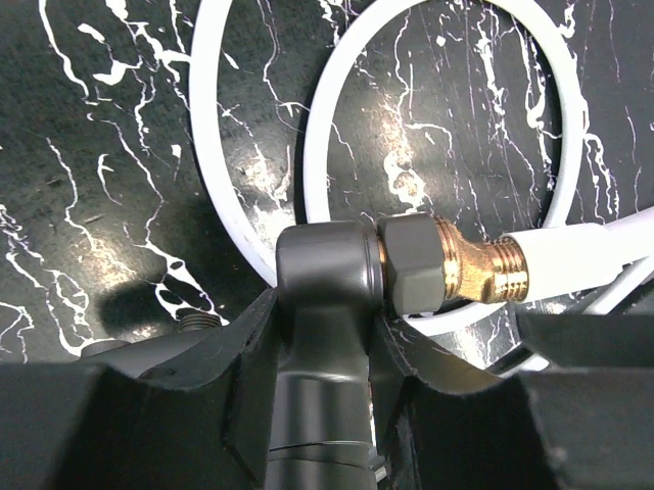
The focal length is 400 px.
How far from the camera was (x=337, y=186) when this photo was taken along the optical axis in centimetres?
26.0

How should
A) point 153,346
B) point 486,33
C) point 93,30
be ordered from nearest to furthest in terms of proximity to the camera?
point 153,346 < point 93,30 < point 486,33

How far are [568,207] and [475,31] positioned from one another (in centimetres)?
15.9

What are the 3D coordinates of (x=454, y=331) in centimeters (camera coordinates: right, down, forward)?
(10.1, 6.6, 31.9)

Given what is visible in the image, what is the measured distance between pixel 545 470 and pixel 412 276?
70 mm

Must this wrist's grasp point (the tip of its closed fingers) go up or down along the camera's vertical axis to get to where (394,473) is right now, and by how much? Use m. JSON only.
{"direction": "down", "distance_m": 0.030}

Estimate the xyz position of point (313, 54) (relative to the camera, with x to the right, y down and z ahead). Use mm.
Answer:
(-9, -118, 240)

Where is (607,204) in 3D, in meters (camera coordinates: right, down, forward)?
(0.253, -0.040, 0.357)

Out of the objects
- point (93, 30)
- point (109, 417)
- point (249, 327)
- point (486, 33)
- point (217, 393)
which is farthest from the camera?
point (486, 33)

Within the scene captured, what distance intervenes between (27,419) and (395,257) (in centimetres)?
8.4

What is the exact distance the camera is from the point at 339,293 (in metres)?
0.11

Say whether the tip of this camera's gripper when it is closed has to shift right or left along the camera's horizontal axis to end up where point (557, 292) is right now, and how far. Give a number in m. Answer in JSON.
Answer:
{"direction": "right", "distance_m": 0.070}

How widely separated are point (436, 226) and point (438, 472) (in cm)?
6.4

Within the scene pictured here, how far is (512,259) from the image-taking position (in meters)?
0.12

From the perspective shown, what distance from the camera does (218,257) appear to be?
241 millimetres

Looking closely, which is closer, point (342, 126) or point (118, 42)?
point (118, 42)

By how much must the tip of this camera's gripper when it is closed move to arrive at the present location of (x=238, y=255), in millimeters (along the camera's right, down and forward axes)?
(-53, -15, 96)

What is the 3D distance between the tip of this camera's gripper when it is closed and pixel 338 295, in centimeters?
4.3

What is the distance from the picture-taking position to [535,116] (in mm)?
310

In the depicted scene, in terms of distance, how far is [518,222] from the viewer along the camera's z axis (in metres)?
0.32

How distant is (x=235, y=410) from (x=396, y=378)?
1.31 inches

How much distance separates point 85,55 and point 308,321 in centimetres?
18.7

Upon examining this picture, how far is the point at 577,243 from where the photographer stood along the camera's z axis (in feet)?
0.38

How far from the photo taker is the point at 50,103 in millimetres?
197

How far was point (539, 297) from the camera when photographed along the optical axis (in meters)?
0.12

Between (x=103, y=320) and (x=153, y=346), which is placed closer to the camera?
(x=153, y=346)

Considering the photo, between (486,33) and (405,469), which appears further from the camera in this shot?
(486,33)
